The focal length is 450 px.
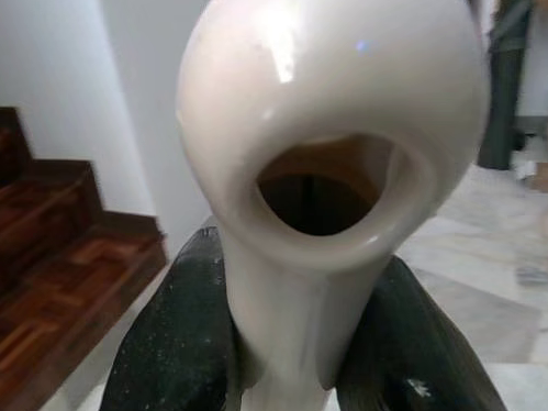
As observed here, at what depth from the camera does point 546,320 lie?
1026mm

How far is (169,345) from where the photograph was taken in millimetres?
59

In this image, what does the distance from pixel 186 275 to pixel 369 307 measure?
29mm

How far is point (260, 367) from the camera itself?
6.9 cm

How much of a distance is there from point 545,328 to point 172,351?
115.4 cm

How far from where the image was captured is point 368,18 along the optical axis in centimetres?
5.5

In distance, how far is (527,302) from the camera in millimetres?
1075

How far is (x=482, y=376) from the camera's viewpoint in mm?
62

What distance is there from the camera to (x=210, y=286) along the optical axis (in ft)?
0.223

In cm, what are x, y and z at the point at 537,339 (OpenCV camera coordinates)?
(56.5, 28.7, 98.7)

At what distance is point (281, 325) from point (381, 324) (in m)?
0.016

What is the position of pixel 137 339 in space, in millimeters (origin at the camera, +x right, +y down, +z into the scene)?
(-19, 19, 62)

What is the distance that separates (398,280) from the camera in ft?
0.236

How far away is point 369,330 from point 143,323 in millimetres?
34

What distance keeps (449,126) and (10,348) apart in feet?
3.318

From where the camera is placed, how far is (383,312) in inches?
2.68

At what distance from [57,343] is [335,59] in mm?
970

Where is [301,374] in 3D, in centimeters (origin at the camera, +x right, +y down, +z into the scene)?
(0.4, 2.6, 7.0)
